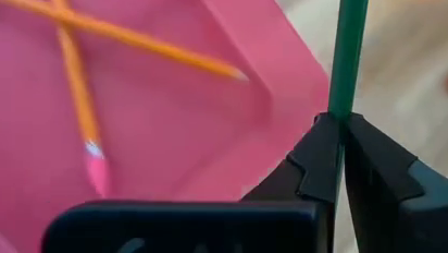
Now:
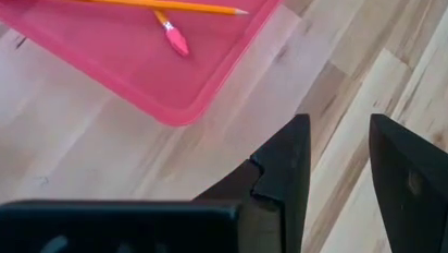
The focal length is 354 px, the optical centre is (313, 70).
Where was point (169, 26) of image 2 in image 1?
[95, 150]
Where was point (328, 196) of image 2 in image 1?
out of view
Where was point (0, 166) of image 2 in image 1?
out of view
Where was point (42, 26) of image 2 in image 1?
out of view
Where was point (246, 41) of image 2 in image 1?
[199, 191]
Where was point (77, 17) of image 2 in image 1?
out of view
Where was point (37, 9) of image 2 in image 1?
out of view
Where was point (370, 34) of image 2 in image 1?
hidden
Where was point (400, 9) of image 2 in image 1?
hidden
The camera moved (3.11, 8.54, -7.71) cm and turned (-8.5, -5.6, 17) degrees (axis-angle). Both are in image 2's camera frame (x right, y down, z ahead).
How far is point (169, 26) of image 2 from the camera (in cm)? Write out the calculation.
In image 1: (95, 150)
Lens distortion: small
Corrected for the turn = (95, 150) rotated by (8.5, 5.6, -17) degrees = (168, 144)
Parallax in y = 144 − 26 = 118 px
Pixels from centre = 144 − 70 = 74 px
Depth = (focal length × move down − pixels from centre × move ahead) / parallax = (354 × 8.54 − 74 × (-7.71)) / 118 = (3023.16 − (-570.54)) / 118 = 3593.7 / 118 = 30.5 cm
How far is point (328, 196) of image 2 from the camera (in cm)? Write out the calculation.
In image 1: out of view, so can't triangulate
Depth ≈ 32.9 cm
